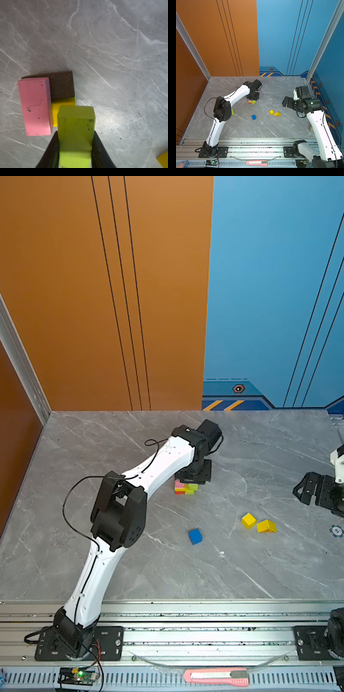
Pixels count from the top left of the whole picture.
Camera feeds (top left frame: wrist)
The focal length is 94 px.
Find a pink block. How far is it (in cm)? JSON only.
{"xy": [36, 106], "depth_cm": 10.1}
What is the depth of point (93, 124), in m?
0.073
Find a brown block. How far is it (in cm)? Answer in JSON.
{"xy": [63, 86], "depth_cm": 11.2}
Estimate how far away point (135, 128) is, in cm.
16.0
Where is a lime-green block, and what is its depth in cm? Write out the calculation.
Location: (75, 116)
Edge pixels: (58, 136), (93, 136)
Apparent size = 93 - 58 = 35 px
True size ≈ 2.9 cm
Depth = focal length * true size / apparent size = 94 * 2.9 / 35 = 7.8 cm
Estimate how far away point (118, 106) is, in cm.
15.1
